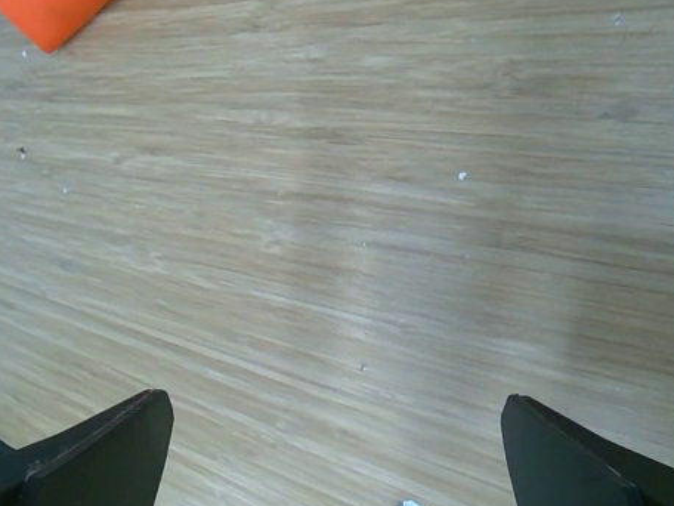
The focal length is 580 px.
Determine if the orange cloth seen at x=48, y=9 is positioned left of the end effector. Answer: Yep.
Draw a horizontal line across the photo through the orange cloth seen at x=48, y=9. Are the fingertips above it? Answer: Nope.
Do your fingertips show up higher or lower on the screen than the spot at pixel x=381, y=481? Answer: Higher.
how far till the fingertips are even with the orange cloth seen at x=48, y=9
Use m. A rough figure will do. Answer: 0.20
